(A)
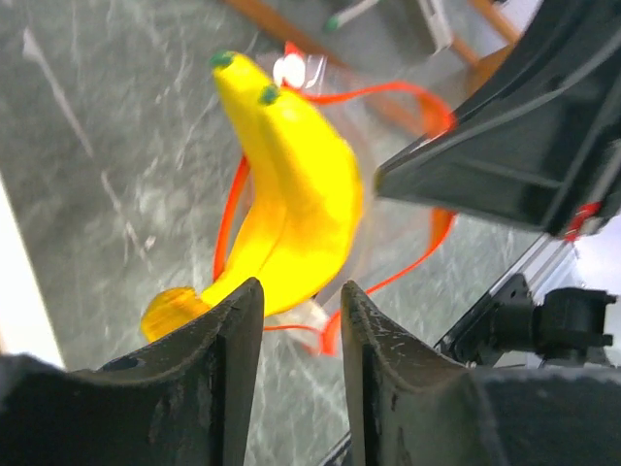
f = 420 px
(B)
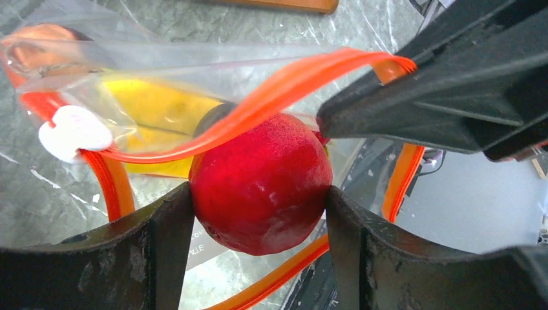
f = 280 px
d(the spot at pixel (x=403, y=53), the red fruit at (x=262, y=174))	70 millimetres
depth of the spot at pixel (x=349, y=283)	96 millimetres
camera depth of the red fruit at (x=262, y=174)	113 millimetres
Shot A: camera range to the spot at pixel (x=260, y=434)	368 millimetres
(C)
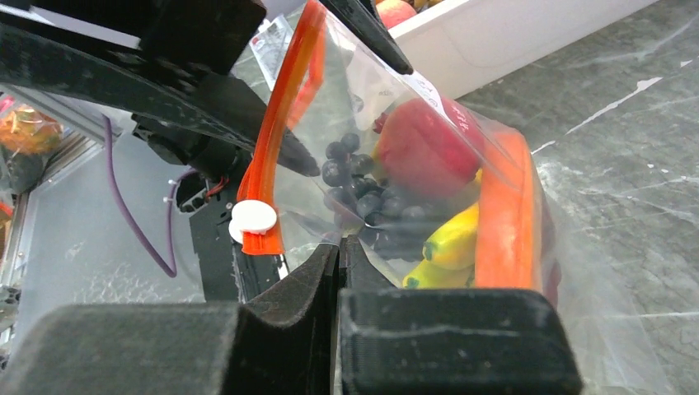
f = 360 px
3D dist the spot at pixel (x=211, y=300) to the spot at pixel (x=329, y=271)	397 millimetres
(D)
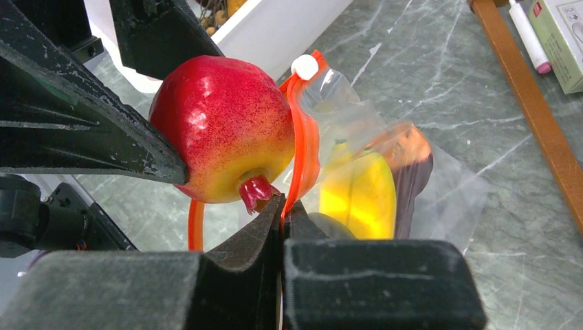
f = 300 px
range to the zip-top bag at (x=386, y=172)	227 millimetres
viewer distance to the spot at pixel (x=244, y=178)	138 millimetres
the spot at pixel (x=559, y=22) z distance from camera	295 millimetres
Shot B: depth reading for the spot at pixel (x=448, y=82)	92 millimetres
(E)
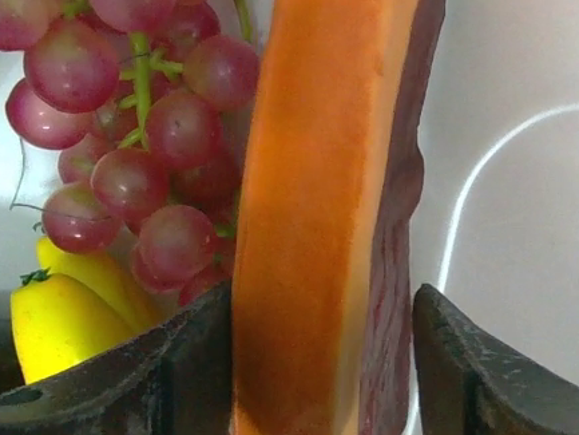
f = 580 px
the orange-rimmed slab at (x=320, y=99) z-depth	112 millimetres
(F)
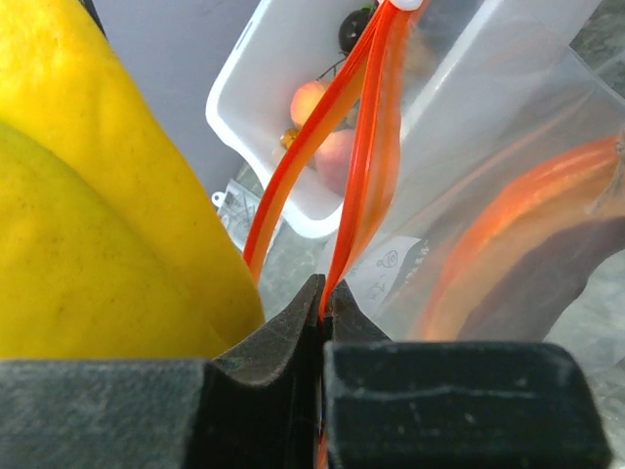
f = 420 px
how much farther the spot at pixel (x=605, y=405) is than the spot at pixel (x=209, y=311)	170 millimetres
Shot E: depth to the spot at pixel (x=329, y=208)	112 millimetres
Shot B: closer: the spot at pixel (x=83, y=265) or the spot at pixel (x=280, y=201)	The spot at pixel (x=83, y=265)
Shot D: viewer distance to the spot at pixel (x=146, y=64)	178 millimetres
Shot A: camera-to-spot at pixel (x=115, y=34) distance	343 millimetres
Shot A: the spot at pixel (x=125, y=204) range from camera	331 millimetres
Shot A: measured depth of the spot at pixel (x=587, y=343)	439 millimetres
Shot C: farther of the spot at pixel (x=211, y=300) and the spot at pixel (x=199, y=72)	The spot at pixel (x=211, y=300)
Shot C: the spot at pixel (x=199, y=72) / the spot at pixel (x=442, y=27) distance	225 millimetres
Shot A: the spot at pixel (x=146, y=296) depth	330 millimetres
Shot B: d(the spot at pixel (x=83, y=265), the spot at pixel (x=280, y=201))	73 millimetres
